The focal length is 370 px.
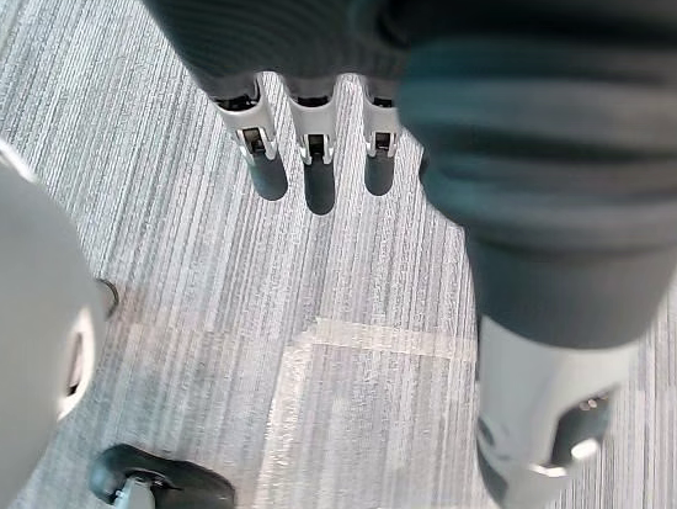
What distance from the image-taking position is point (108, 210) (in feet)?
1.65

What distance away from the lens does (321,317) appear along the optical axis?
564 mm

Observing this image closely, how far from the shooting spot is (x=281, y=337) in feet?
1.78

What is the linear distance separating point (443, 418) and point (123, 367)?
0.48m

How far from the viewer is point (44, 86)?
0.50 m

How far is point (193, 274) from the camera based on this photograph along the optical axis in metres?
0.52

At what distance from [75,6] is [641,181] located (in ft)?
2.35

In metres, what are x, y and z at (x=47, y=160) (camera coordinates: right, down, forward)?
(-0.381, -0.123, 0.490)

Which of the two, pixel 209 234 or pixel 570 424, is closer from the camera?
pixel 570 424

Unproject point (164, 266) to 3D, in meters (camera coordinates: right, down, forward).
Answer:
(-0.239, 0.017, 0.513)

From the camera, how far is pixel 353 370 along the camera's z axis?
569mm

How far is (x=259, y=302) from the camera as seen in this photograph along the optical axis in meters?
0.54

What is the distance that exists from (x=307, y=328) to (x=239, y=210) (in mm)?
202

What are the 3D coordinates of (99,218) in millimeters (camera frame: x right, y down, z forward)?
(-318, -48, 498)

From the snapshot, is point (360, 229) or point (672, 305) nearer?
point (360, 229)

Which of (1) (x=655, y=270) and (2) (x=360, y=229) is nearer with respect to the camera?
(1) (x=655, y=270)

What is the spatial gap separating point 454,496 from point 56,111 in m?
0.82

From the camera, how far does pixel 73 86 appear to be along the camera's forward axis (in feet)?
1.68

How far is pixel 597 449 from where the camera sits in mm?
727

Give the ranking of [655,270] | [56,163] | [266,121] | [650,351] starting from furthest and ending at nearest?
[650,351] → [56,163] → [266,121] → [655,270]

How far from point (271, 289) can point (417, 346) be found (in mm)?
258

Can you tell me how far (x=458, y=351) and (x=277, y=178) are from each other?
56.3 centimetres

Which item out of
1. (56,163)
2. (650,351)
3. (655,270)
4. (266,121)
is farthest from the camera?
(650,351)
